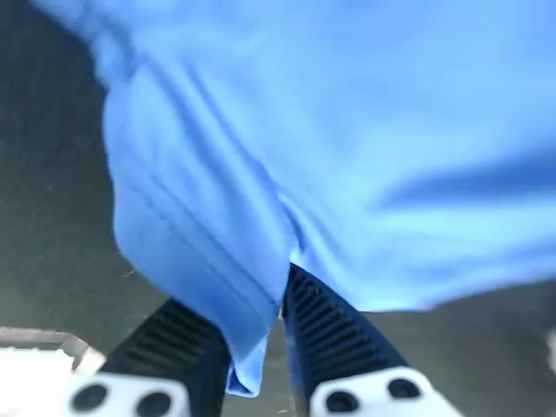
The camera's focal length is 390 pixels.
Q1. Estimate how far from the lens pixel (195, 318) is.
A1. approximately 9.9cm

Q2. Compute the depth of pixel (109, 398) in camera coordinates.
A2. approximately 7.3cm

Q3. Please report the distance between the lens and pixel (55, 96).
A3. approximately 14.2cm

